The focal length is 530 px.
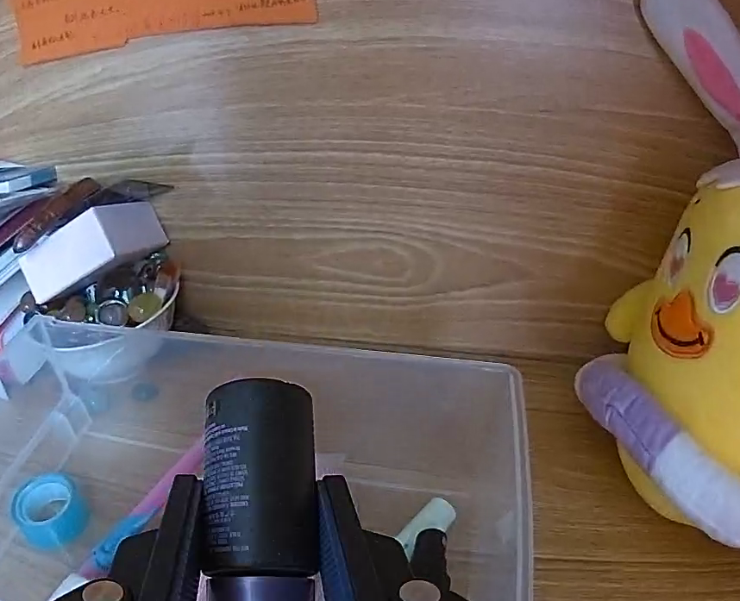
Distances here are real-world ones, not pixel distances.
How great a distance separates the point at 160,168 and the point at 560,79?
25.2 centimetres

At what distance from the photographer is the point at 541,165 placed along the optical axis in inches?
11.55

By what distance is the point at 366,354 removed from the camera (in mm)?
236

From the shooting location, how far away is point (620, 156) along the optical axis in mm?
280

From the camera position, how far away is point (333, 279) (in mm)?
349

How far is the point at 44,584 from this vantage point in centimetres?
19.3

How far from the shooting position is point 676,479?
0.179m

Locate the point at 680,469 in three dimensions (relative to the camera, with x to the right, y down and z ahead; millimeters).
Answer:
(128, 60, 179)

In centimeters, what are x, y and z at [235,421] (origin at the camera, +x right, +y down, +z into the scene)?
(-2.9, 2.6, 11.0)

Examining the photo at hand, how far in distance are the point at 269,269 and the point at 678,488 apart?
0.275 m

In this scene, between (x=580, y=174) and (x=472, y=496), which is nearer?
(x=472, y=496)

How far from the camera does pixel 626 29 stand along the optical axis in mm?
242

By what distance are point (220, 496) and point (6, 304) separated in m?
0.283

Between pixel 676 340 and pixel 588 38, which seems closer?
pixel 676 340

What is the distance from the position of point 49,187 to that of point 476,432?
1.005 ft

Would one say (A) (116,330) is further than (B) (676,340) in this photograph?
Yes

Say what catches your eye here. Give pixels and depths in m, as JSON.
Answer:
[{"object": "dark bottle", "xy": [259, 472], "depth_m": 0.103}]

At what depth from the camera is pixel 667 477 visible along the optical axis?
7.17 inches
